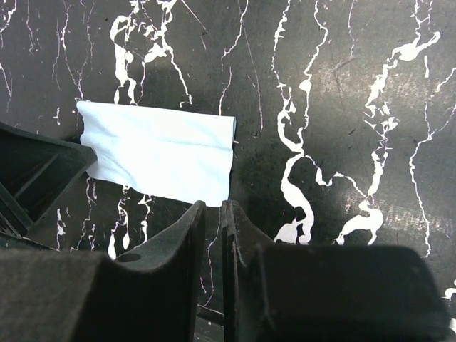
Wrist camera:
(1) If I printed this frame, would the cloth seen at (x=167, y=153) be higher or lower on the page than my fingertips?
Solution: Higher
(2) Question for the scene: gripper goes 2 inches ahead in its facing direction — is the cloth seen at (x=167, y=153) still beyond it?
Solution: Yes
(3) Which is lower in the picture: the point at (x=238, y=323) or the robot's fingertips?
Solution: The point at (x=238, y=323)
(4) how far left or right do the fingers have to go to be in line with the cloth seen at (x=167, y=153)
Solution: Left by 1.5 inches
